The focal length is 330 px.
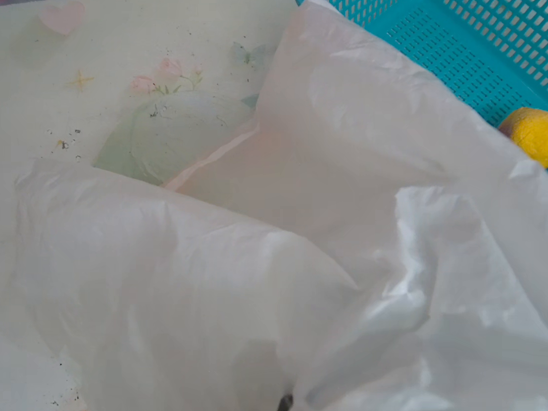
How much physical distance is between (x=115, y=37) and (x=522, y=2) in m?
0.486

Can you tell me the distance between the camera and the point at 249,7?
459mm

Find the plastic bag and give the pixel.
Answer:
[402,300]

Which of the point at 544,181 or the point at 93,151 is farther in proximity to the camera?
the point at 93,151

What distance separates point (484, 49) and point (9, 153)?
1.893 ft

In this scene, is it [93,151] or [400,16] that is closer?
[93,151]

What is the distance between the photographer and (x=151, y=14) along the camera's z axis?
0.452 m

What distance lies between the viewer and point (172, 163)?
379mm

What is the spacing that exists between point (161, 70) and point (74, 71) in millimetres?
97

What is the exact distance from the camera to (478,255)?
7.4cm

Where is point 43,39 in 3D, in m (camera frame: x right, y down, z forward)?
(-0.273, -0.184, 0.435)

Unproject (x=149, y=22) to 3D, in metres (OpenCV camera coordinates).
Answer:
(-0.153, -0.213, 0.447)

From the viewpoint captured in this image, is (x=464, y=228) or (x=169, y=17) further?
(x=169, y=17)

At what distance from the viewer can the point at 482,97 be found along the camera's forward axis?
1.331 feet

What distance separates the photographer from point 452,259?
0.074m

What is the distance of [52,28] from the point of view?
441 mm

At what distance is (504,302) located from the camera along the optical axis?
67 mm

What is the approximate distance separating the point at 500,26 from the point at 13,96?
58.3cm
